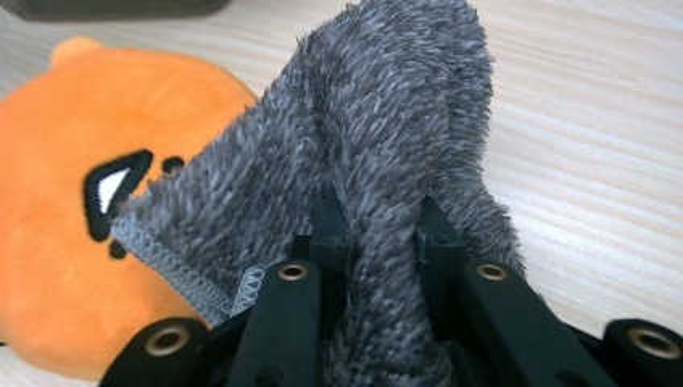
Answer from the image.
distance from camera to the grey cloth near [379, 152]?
Depth: 86 mm.

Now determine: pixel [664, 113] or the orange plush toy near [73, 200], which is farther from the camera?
The farther one is pixel [664, 113].

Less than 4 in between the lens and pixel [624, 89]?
Nope

